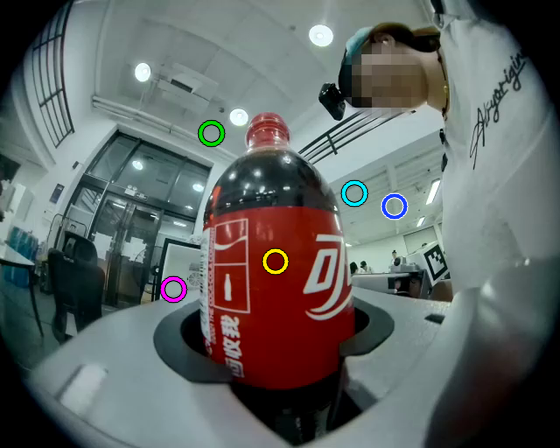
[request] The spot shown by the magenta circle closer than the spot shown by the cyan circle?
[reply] yes
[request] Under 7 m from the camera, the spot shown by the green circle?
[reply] yes
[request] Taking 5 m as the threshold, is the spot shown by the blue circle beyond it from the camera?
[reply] no
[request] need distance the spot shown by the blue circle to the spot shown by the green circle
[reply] Around 5.50 m.
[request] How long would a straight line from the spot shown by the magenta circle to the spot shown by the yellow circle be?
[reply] It's about 0.92 m.
